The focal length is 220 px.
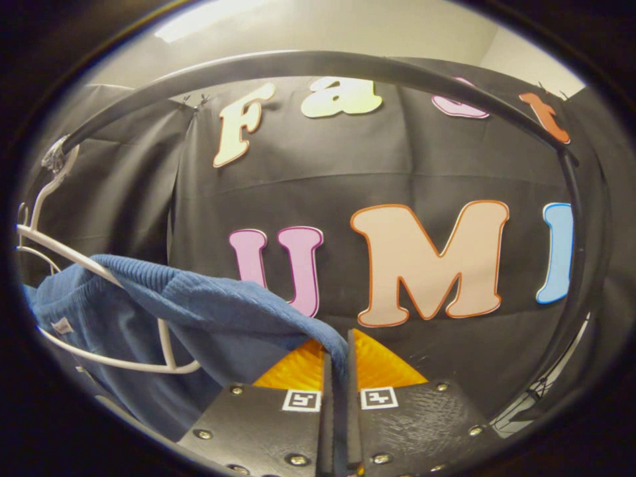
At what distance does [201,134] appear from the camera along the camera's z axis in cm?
73.8

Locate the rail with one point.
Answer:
(322, 66)

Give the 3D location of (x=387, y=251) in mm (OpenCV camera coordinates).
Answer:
(137, 29, 400)

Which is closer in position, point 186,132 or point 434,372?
point 434,372

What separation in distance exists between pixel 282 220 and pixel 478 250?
0.456 metres

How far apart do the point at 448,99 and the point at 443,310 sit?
0.672 metres

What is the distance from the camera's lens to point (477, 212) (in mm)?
343

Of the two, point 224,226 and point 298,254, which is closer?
point 298,254

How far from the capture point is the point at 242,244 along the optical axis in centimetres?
55.9

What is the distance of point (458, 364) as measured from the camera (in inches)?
13.37

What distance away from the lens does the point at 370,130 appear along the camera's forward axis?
1.528 feet

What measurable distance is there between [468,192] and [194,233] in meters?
0.814

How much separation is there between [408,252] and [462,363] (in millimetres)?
363

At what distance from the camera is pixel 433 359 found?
365mm

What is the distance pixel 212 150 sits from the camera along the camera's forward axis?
67.2 cm

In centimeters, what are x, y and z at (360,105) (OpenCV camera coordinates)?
(11.2, -44.1, 48.8)

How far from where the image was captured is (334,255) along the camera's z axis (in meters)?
0.454

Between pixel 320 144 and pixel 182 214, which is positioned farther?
pixel 182 214
